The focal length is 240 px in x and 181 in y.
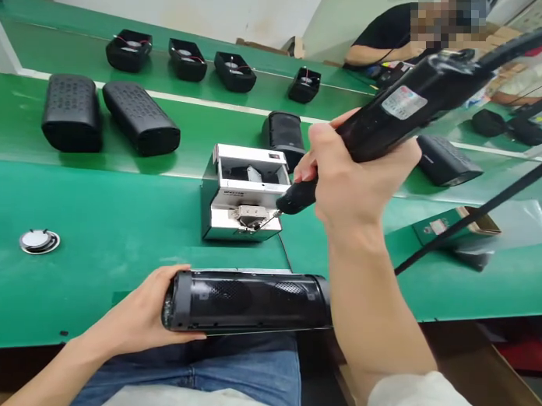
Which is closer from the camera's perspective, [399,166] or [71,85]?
[399,166]

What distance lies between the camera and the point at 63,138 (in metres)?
0.415

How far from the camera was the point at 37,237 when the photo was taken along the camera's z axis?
0.999 ft

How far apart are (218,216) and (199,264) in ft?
0.397

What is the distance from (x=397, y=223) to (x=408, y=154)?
55.4 centimetres

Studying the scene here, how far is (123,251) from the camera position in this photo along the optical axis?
362 millimetres

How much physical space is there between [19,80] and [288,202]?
843 millimetres

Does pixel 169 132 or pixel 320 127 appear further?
pixel 169 132

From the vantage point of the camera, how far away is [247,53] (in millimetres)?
1189

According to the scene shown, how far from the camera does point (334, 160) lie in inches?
7.86

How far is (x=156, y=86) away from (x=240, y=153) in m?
0.749

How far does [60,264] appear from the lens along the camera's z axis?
1.020ft

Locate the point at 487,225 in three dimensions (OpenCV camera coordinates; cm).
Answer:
(44.6, 6.9, 61.8)

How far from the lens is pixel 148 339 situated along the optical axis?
25.9 cm

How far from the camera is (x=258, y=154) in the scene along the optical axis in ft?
1.435

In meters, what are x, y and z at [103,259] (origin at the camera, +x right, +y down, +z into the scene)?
(-0.268, 0.121, 0.340)

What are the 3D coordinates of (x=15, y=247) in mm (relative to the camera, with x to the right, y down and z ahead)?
(-395, 90, 304)

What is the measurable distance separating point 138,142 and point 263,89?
69.9cm

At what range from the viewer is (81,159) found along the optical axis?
1.533 feet

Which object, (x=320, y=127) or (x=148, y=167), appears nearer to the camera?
(x=320, y=127)

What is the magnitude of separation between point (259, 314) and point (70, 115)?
561 mm
